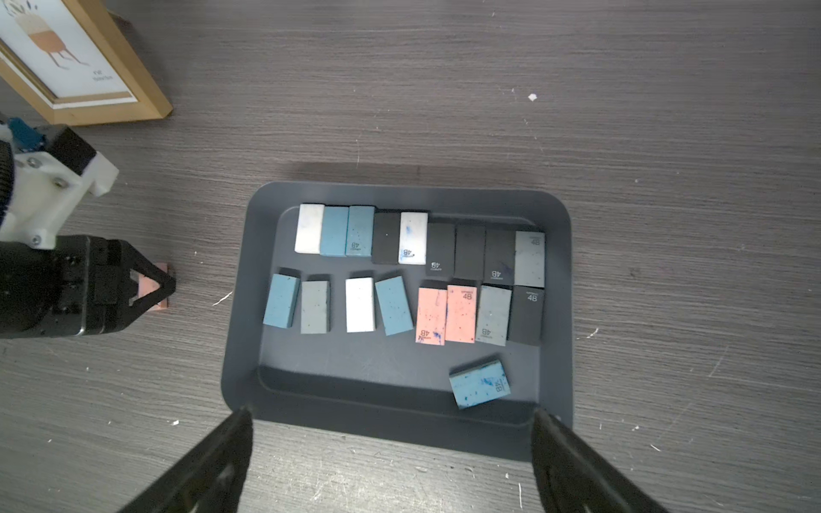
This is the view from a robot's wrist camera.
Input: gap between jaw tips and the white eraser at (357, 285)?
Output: 171mm.
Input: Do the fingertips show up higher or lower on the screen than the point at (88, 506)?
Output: Higher.
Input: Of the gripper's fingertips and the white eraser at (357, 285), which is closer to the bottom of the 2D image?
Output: The gripper's fingertips.
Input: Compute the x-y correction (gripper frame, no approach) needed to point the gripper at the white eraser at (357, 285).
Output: Left by 38mm, then down by 49mm.
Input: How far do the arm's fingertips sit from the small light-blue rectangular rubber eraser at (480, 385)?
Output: 164mm.
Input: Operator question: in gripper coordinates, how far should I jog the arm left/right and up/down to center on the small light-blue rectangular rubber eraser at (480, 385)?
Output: Right by 67mm, then down by 106mm.
